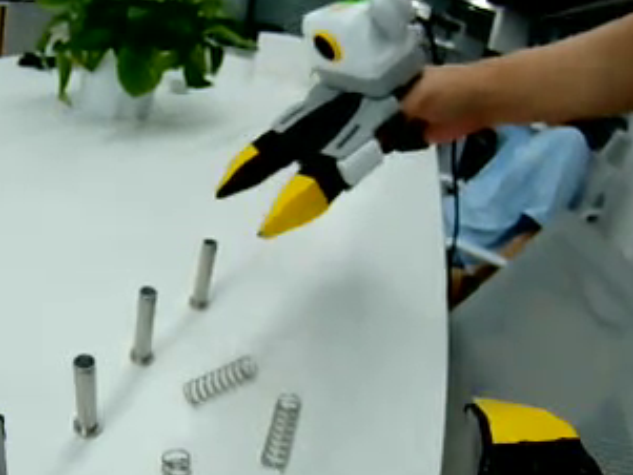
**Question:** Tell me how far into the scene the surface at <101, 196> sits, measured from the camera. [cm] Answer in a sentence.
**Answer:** Judging by eye, the surface at <101, 196> is 45.5 cm from the camera.

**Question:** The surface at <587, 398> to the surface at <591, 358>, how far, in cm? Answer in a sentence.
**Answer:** From the surface at <587, 398> to the surface at <591, 358> it is 3.3 cm.

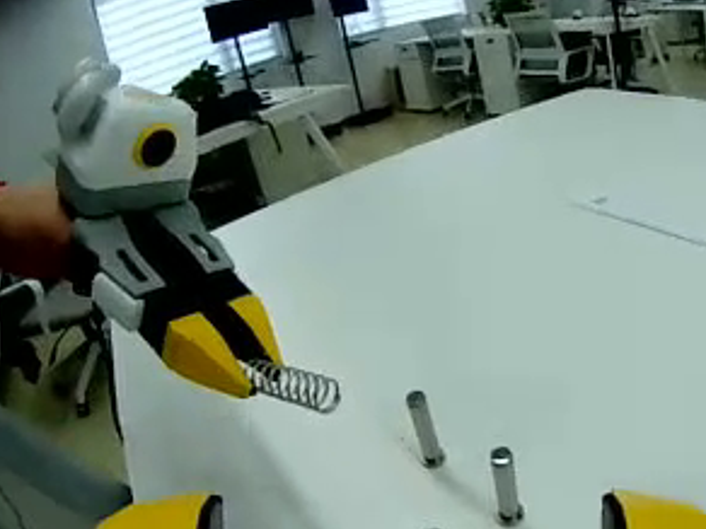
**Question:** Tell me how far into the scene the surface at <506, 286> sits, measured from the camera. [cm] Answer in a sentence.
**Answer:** Judging by eye, the surface at <506, 286> is 48.4 cm from the camera.

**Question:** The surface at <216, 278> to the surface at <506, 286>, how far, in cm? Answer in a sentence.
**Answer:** From the surface at <216, 278> to the surface at <506, 286> it is 30.8 cm.

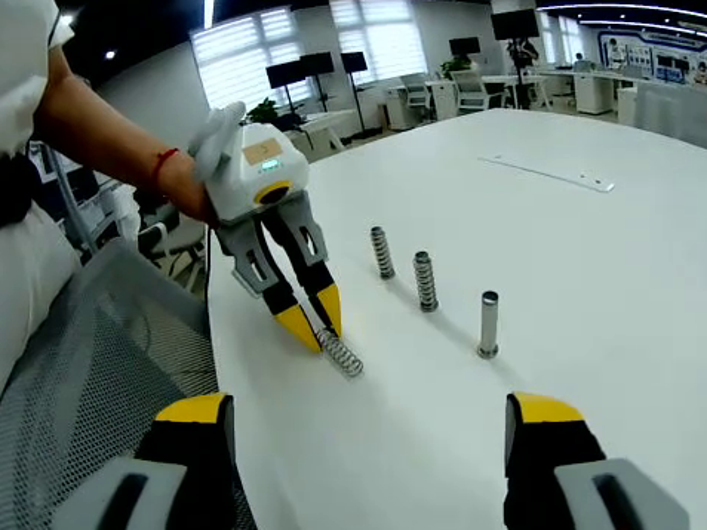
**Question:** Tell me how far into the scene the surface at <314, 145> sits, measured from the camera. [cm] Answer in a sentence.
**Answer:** Judging by eye, the surface at <314, 145> is 281.7 cm from the camera.

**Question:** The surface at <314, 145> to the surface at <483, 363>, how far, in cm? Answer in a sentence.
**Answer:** From the surface at <314, 145> to the surface at <483, 363> it is 290.6 cm.

